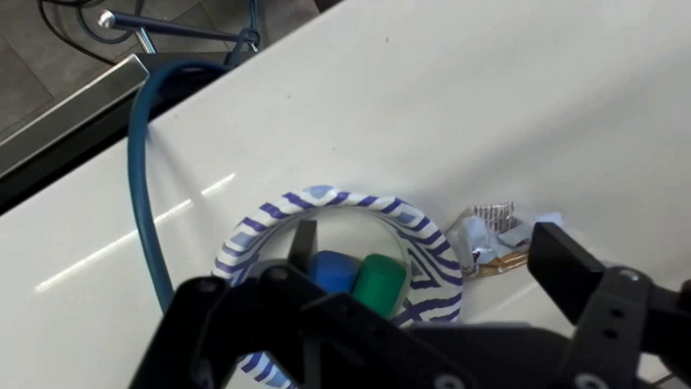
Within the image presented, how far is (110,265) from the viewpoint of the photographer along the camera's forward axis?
0.846ft

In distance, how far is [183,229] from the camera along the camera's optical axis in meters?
0.251

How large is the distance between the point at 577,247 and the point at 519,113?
12.6 centimetres

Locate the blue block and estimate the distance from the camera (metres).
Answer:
(332, 270), 0.247 metres

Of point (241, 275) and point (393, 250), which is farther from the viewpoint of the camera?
point (393, 250)

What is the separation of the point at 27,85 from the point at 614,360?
1.304 metres

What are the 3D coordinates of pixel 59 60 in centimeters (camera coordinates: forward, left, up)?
(98.8, 71.9, 33.7)

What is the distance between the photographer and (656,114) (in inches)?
9.57

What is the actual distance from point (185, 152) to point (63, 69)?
1023 millimetres

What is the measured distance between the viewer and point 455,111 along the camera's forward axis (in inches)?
9.22

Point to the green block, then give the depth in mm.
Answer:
[380,281], 249 mm

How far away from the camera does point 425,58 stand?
222 millimetres

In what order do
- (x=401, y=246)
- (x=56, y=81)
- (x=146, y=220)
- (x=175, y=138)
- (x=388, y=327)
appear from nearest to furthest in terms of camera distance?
1. (x=388, y=327)
2. (x=146, y=220)
3. (x=175, y=138)
4. (x=401, y=246)
5. (x=56, y=81)

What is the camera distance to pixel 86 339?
0.278m

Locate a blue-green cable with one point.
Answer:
(141, 178)

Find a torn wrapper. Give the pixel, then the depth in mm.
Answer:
(491, 238), 241 mm

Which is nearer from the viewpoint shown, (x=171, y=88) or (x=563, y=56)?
(x=563, y=56)

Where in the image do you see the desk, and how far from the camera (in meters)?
(486, 108), 0.235 meters

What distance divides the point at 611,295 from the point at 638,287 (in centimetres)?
1.8

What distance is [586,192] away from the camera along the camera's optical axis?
0.852 feet

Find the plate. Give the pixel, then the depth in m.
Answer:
(345, 227), 0.256 m

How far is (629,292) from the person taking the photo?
0.351ft

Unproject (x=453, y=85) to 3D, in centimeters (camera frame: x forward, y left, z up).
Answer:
(22.9, -6.1, 6.4)
